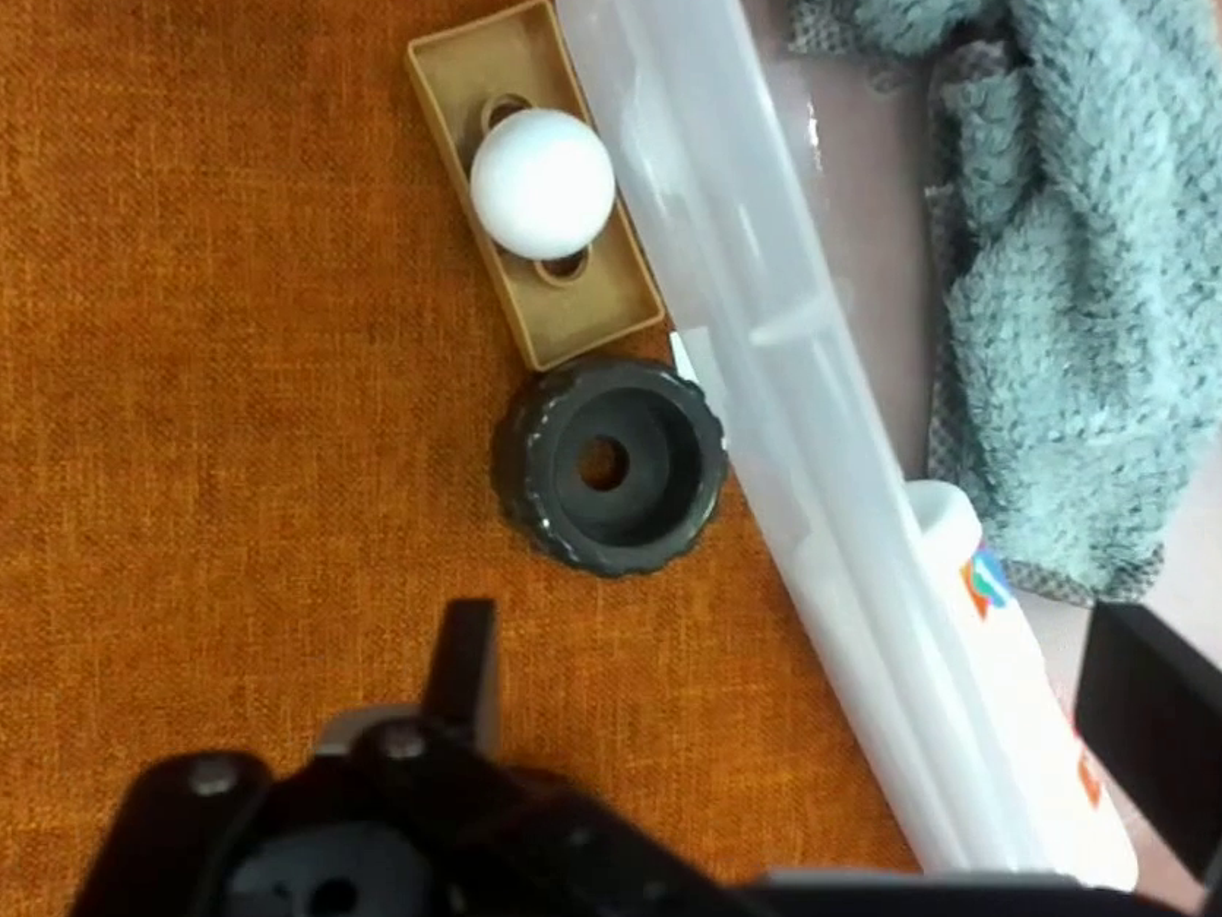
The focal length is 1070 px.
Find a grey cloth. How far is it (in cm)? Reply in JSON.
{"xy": [1101, 287], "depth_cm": 29.4}
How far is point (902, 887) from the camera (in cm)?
9.7
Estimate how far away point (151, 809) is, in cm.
10.3
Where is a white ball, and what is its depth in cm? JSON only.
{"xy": [543, 185], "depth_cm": 26.2}
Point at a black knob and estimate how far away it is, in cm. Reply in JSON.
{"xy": [610, 467], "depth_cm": 30.6}
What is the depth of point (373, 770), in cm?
11.1
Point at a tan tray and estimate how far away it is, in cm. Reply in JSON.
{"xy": [589, 315], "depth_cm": 30.3}
